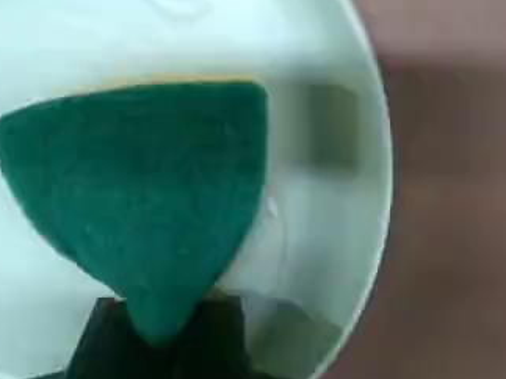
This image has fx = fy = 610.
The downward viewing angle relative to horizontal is 72°.
